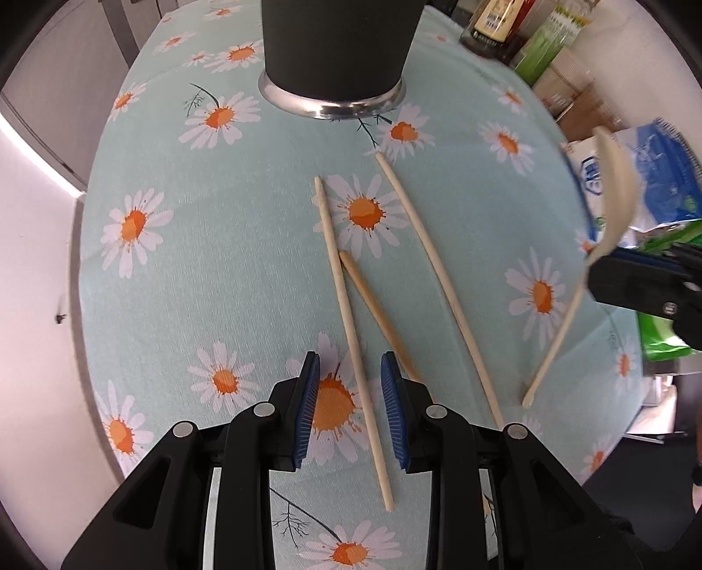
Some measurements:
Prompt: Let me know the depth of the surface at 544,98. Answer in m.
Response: Maybe 0.193 meters.

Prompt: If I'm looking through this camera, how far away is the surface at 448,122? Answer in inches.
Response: Close to 6.8 inches.

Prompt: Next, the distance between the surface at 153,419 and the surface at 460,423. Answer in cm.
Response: About 15.3 centimeters apart.

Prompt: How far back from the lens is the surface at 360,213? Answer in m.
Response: 0.147 meters from the camera.

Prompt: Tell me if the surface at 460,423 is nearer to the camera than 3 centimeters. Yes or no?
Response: No.

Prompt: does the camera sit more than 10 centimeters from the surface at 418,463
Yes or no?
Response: No.

